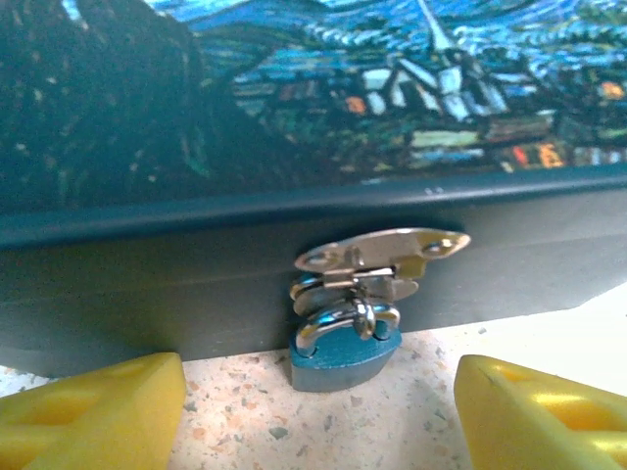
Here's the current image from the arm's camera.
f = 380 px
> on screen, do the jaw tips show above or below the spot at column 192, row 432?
above
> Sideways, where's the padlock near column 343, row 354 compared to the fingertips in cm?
0.5 to the right
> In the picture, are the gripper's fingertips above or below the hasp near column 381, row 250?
below
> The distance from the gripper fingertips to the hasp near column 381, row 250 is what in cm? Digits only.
5.0
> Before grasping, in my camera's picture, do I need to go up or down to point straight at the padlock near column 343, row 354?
up
